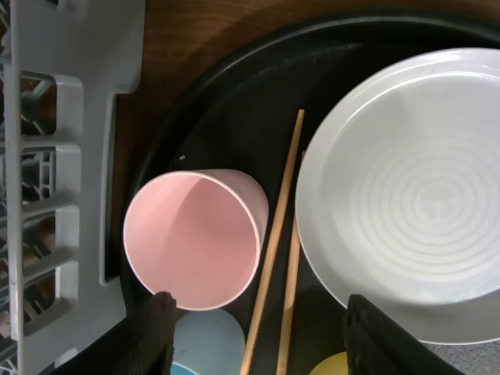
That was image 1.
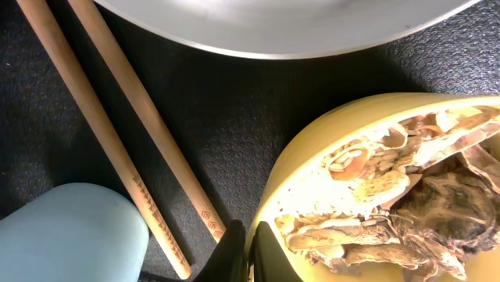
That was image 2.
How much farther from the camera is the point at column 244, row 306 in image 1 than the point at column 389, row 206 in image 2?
17.1 centimetres

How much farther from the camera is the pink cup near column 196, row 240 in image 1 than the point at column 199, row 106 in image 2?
12.9 centimetres

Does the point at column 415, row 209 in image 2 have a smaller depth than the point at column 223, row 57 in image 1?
Yes

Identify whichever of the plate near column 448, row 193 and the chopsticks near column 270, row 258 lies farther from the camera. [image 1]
The chopsticks

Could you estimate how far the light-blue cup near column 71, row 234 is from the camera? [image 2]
9.7 centimetres

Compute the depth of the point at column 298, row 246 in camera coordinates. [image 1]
24.9 centimetres

